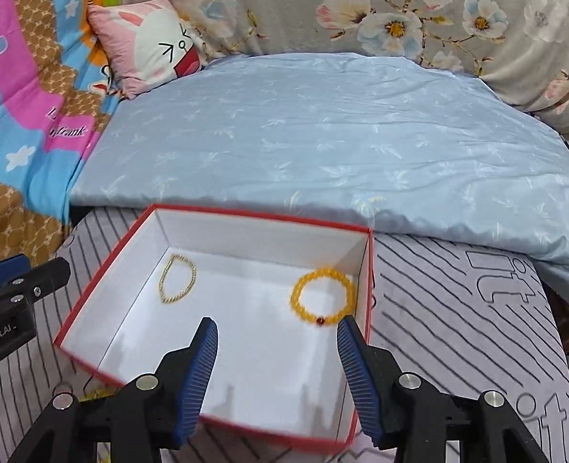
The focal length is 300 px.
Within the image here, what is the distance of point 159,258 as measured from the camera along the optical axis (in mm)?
321

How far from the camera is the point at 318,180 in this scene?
0.36 metres

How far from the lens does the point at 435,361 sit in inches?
8.66

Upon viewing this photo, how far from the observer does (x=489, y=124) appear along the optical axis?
0.59 meters

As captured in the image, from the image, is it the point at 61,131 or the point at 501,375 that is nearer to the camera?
the point at 501,375

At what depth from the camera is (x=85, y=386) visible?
20.5 centimetres

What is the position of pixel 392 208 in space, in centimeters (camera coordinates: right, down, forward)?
(12.2, -2.7, 32.3)

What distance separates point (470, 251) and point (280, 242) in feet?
0.77

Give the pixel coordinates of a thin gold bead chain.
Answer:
(178, 284)

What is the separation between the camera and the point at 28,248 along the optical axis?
0.35 m

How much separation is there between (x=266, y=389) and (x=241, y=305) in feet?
0.28

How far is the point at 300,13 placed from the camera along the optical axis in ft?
2.60

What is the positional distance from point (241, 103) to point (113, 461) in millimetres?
639

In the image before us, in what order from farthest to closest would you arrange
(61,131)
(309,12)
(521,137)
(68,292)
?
(309,12), (521,137), (61,131), (68,292)

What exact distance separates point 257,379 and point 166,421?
173 millimetres

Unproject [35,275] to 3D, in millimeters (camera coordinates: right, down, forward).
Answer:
(-137, 21, 121)

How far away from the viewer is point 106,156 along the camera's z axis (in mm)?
453

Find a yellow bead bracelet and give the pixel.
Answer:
(322, 296)

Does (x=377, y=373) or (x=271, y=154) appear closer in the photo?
(x=377, y=373)
